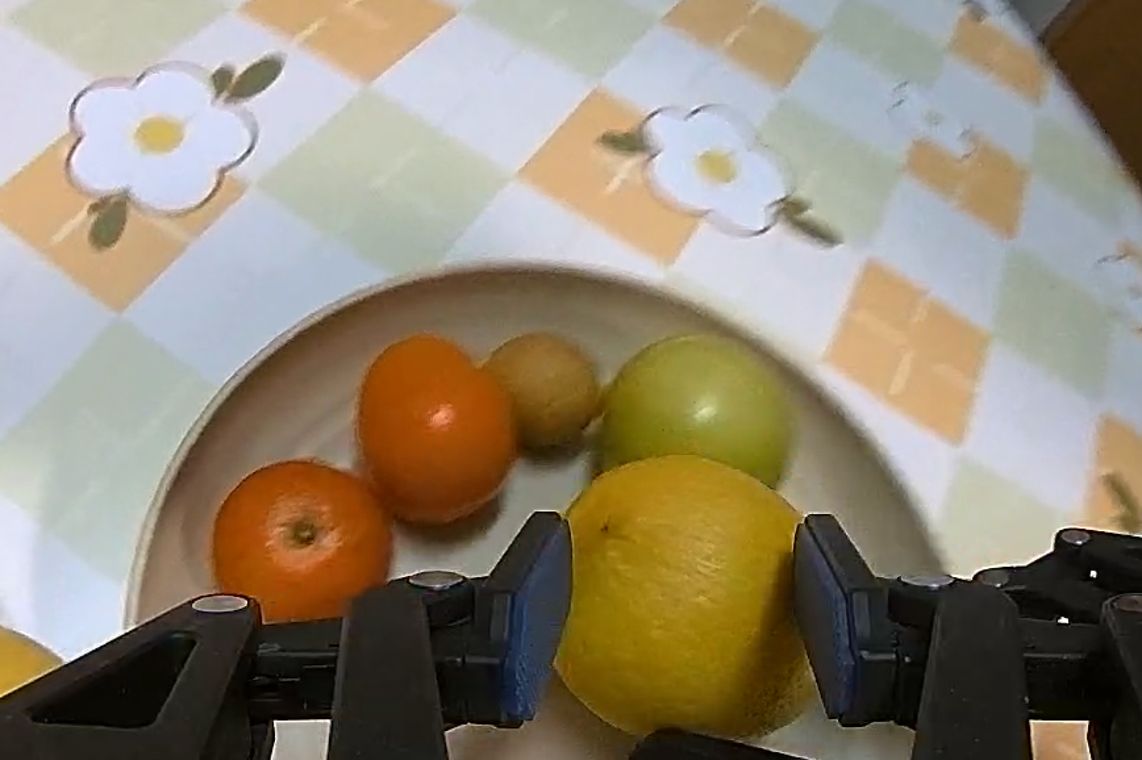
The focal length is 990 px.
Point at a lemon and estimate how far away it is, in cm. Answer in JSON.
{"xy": [679, 625], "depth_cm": 15.1}
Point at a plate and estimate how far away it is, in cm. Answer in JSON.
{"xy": [291, 405], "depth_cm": 20.2}
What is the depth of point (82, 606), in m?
0.179
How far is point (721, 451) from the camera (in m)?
0.215
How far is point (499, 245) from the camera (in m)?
0.278
